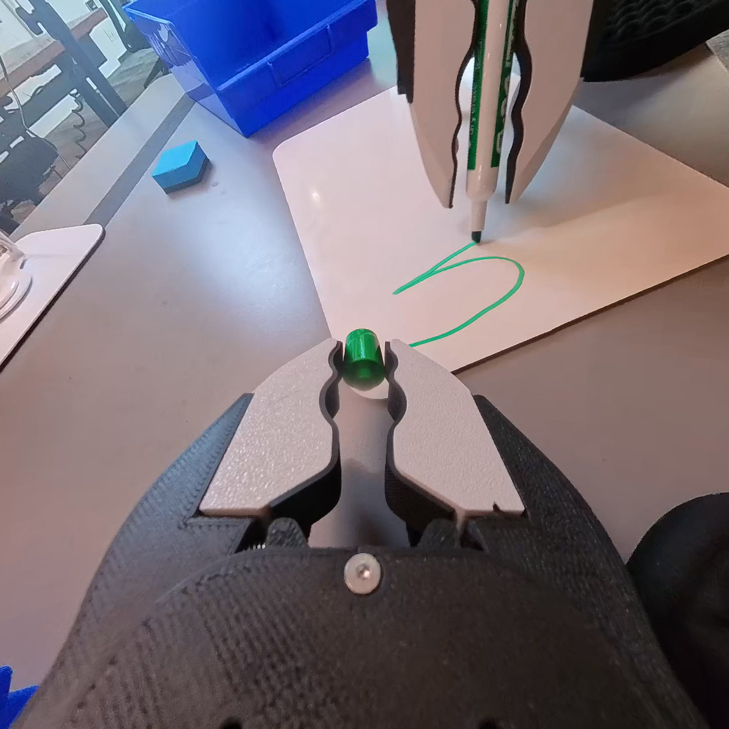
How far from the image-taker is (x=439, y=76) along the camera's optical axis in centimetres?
14.8

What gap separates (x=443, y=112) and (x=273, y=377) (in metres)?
0.160

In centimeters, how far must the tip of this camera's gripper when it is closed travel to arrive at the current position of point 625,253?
15.1

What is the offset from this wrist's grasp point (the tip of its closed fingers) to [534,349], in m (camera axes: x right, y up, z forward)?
(0.086, -0.001, 0.010)

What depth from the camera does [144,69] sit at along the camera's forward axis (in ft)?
11.865

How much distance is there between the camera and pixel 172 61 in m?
0.382

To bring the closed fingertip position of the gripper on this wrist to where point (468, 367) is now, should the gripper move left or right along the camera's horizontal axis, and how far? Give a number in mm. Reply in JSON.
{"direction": "right", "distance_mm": 55}

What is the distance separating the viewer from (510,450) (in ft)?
0.253

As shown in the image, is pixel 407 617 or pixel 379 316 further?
pixel 379 316

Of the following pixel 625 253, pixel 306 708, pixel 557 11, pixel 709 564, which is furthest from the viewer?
pixel 625 253

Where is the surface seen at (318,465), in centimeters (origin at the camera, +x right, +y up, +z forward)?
(-1.1, -2.4, 7.2)

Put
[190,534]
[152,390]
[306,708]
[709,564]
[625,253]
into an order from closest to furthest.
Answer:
[306,708] < [190,534] < [709,564] < [625,253] < [152,390]

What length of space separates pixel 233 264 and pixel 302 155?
14.5 centimetres

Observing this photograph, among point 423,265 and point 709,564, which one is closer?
point 709,564

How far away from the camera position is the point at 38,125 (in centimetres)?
304.9

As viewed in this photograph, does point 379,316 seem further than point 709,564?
Yes

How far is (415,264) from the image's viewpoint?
20.0 centimetres

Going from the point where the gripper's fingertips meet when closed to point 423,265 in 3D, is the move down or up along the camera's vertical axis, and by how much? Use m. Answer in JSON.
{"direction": "up", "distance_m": 0.055}

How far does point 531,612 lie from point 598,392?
12.5 cm

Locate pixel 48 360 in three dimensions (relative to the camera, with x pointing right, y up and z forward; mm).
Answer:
(-268, 3, 259)

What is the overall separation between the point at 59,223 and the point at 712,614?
628mm

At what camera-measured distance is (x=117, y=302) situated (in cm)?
27.2

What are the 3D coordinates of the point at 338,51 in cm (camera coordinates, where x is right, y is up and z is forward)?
(-3.0, 35.7, 34.9)

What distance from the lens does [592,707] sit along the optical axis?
0.038 m

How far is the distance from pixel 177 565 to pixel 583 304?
7.50 inches

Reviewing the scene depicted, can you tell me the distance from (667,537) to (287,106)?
1.597 feet

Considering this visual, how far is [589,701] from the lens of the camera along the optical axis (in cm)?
3.8
